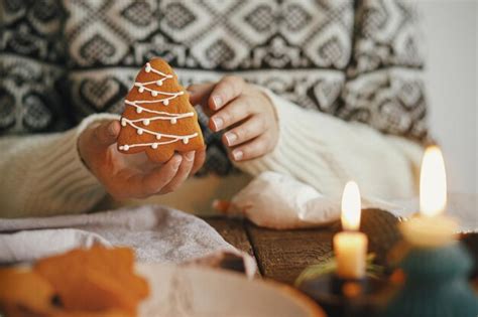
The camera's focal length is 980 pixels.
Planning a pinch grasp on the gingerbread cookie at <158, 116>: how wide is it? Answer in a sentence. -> The width of the gingerbread cookie at <158, 116> is 7.2 cm.
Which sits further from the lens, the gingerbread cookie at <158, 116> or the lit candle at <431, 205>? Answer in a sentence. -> When the lit candle at <431, 205> and the gingerbread cookie at <158, 116> are compared by camera distance, the farther is the gingerbread cookie.
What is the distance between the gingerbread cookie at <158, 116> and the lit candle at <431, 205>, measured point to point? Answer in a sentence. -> The distance from the gingerbread cookie at <158, 116> to the lit candle at <431, 205> is 34.9 cm.
